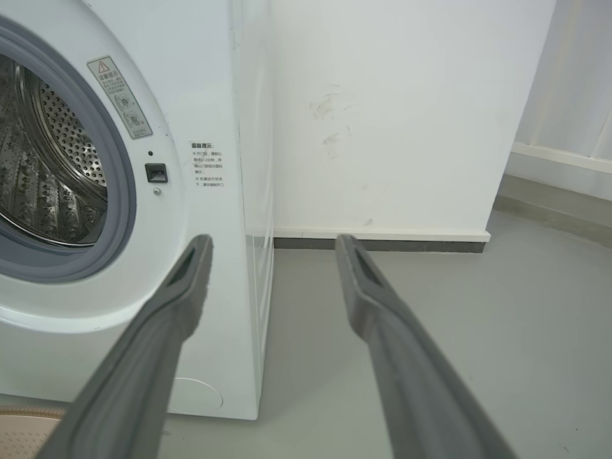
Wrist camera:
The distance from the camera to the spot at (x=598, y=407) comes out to 25.5 inches.
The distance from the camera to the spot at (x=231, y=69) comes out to 10.6 inches.
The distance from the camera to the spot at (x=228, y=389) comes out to 19.9 inches.
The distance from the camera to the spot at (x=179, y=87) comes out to 10.7 inches.
